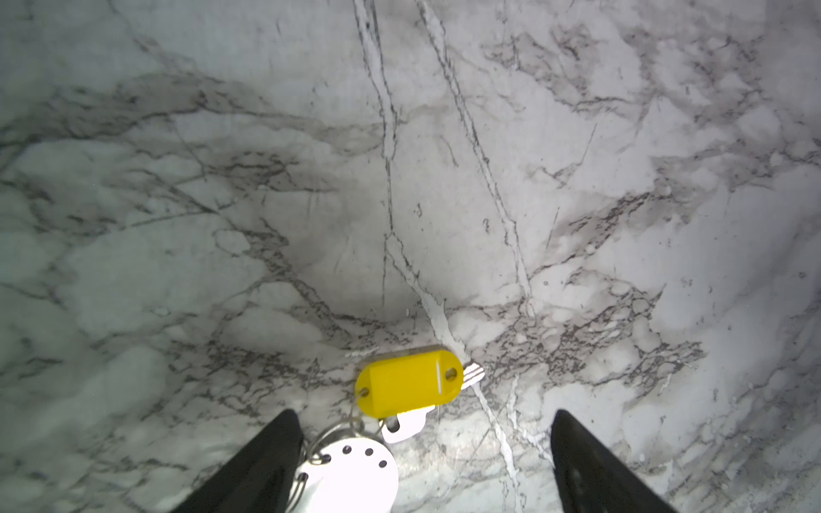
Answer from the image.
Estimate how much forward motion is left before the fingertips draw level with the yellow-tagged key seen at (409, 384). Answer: About 28 millimetres.
